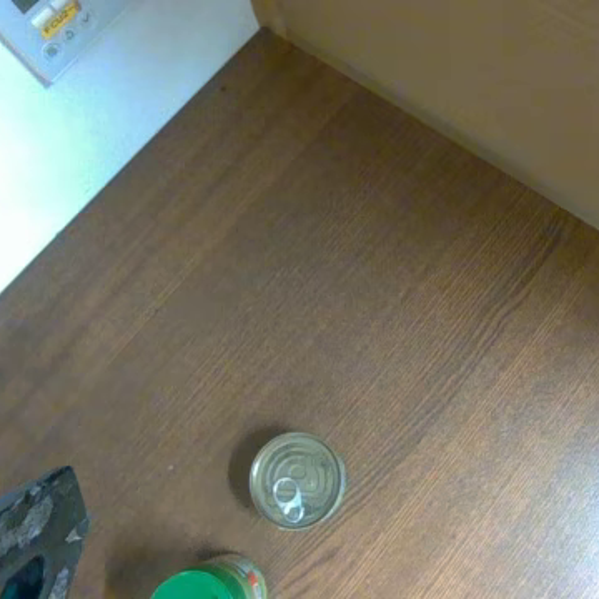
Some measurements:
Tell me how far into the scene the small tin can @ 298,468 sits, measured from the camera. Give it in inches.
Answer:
I'd say 17.2 in.
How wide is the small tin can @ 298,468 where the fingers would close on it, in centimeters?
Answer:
Close to 7.4 cm.
